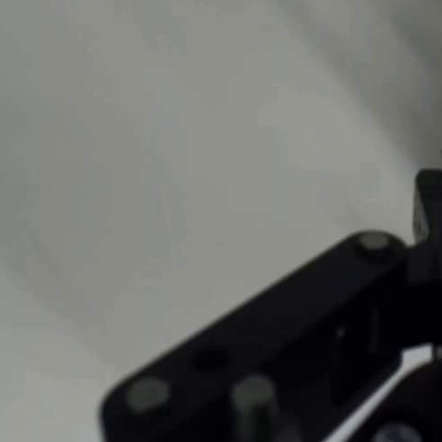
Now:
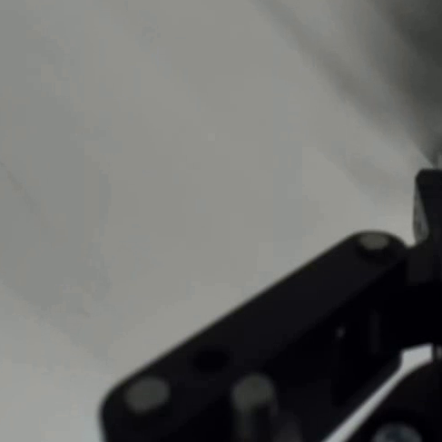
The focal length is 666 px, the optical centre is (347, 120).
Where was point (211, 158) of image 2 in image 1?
[233, 234]
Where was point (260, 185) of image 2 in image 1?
[279, 263]
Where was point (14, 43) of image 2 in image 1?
[47, 114]
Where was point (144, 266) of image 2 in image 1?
[161, 334]
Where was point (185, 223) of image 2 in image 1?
[204, 295]
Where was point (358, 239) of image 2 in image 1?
on the gripper
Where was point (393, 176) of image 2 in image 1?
hidden
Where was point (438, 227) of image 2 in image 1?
on the gripper
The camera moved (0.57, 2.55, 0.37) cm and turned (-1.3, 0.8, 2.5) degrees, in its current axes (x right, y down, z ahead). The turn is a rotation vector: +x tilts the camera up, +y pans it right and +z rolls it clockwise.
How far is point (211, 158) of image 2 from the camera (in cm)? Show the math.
Same point in image 1: (233, 234)
Lens distortion: small
Corrected for the turn = (233, 234) rotated by (1.3, -0.8, -2.5) degrees = (229, 224)
Disparity in y = 224 - 158 = 66 px
Pixels from centre = 224 - 120 = 104 px
Depth = (focal length * move down - pixels from centre * move ahead) / disparity = (666 * 2.55 - 104 * 0.37) / 66 = (1698.3 - 38.48) / 66 = 1659.82 / 66 = 25.1 cm
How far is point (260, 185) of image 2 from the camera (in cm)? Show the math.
Same point in image 1: (279, 263)
Lens distortion: small
Corrected for the turn = (279, 263) rotated by (1.3, -0.8, -2.5) degrees = (276, 250)
Disparity in y = 250 - 185 = 65 px
Pixels from centre = 250 - 120 = 130 px
Depth = (focal length * move down - pixels from centre * move ahead) / disparity = (666 * 2.55 - 130 * 0.37) / 65 = (1698.3 - 48.1) / 65 = 1650.2 / 65 = 25.4 cm
